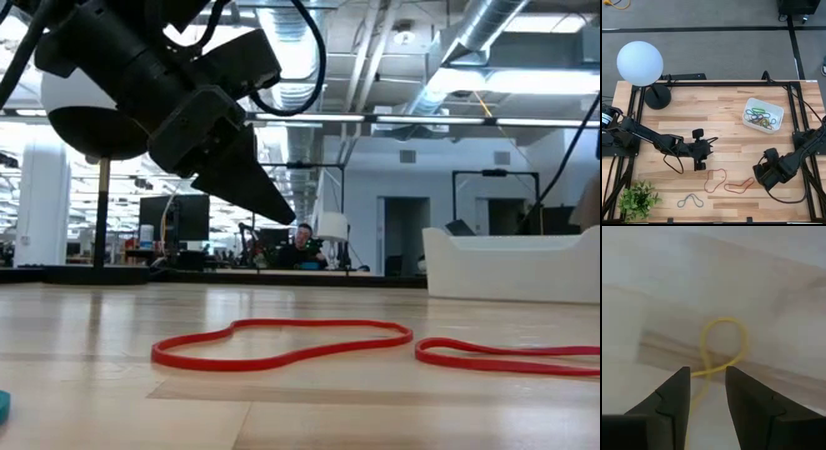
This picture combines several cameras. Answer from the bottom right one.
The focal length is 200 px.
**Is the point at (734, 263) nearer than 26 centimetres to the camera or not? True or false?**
True.

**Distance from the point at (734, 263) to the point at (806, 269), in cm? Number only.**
4.5

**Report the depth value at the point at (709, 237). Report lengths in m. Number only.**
0.126

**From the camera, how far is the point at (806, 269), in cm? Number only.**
13.4

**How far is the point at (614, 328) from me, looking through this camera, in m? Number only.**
0.127

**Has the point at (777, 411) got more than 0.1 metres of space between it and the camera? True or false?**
False.

